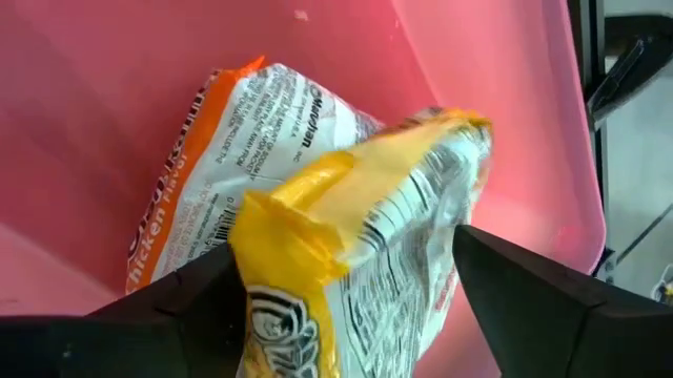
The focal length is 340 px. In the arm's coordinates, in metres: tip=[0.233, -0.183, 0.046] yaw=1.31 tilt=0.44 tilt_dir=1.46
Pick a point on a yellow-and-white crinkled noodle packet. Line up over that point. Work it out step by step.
Yellow-and-white crinkled noodle packet: at (367, 242)
Where the gripper would land: (367, 245)
Gap right in the image ≈ -0.017 m
Gap up in the image ≈ 0.016 m
Image right, in the arm's axes = (cos(yaw), sin(yaw)) = (cos(1.31), sin(1.31)) = (0.258, 0.966)
Image up, in the arm's axes = (-sin(yaw), cos(yaw)) = (-0.966, 0.258)
Move = gap right × image right + gap up × image up = -0.017 × (0.258, 0.966) + 0.016 × (-0.966, 0.258) = (-0.020, -0.012) m
New position = tip + move = (0.233, -0.183) + (-0.020, -0.012) = (0.213, -0.195) m
Length of the move = √((-0.020)² + (-0.012)²) = 0.023 m
Lined up to begin with (within 0.02 m)? 0.023 ≥ 0.02, so no
